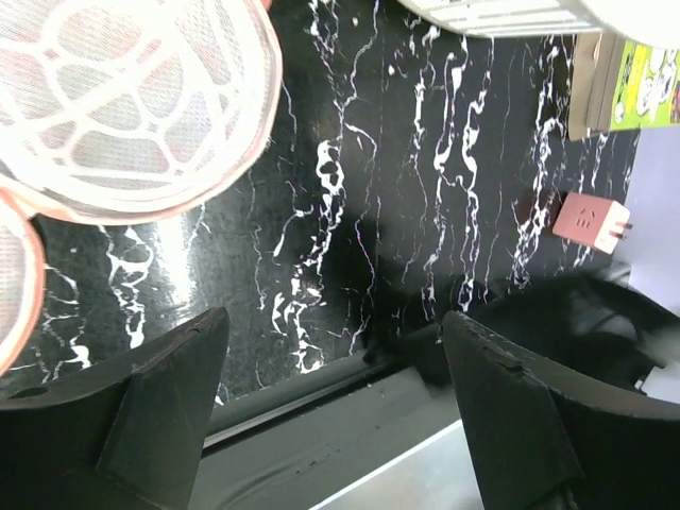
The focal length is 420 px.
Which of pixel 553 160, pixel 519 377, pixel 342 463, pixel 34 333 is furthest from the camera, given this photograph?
pixel 553 160

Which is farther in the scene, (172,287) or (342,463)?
(342,463)

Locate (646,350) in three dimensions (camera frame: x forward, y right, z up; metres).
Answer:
(0.471, 0.351, -0.105)

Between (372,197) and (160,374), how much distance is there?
29.2cm

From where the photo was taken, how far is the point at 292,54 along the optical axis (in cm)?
29.0

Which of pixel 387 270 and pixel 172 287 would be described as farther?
pixel 387 270

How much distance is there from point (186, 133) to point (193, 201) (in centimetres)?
4.1

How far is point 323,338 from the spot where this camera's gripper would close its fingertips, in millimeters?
237

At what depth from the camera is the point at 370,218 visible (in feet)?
1.219

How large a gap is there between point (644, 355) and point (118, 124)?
559mm

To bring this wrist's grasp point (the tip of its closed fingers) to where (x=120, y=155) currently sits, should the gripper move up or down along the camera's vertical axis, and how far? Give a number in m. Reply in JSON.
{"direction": "up", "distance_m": 0.079}

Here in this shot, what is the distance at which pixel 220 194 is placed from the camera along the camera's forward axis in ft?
0.946

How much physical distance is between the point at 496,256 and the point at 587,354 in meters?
0.161

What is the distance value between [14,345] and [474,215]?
0.411 m

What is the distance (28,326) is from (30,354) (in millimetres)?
23

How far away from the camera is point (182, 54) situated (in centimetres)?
24.1

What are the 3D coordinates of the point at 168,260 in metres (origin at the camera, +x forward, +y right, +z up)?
(0.280, -0.118, -0.001)

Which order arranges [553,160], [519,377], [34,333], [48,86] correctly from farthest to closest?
1. [553,160]
2. [34,333]
3. [48,86]
4. [519,377]

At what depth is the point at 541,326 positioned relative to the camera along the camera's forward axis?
1.785 feet

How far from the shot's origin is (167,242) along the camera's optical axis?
0.909 feet

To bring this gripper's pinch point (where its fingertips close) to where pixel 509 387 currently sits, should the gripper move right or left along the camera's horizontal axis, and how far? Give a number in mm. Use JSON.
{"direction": "right", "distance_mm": 39}

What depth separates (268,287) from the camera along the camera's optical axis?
0.331 metres

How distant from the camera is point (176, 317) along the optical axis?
11.61 inches

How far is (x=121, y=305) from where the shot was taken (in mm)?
272

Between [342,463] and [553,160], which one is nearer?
[342,463]

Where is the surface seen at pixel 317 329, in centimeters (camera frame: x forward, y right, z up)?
(37.2, -2.2, -6.4)

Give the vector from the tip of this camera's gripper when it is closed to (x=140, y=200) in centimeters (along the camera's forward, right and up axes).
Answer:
(9.0, -11.5, 5.3)
